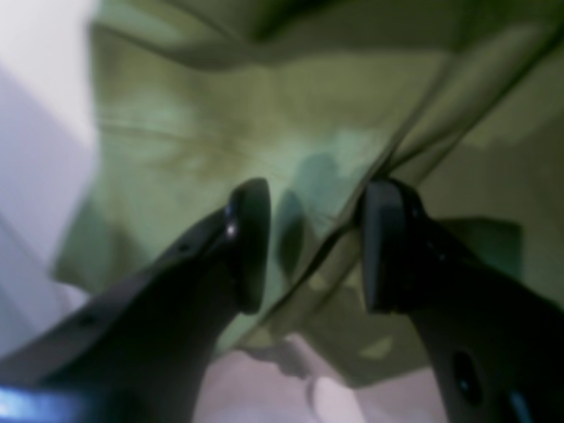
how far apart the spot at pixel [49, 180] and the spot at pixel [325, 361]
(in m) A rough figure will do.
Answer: Approximately 0.24 m.
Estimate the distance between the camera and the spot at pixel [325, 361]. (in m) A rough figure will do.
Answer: Approximately 0.16 m.
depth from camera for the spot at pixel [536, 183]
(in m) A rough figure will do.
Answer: Approximately 0.09 m.
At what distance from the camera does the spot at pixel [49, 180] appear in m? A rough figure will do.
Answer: Approximately 0.26 m.
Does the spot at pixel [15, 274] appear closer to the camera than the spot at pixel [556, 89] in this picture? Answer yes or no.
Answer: No.
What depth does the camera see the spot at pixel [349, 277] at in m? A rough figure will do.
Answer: Approximately 0.14 m.
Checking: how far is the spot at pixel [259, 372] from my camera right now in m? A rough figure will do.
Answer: Approximately 0.19 m.
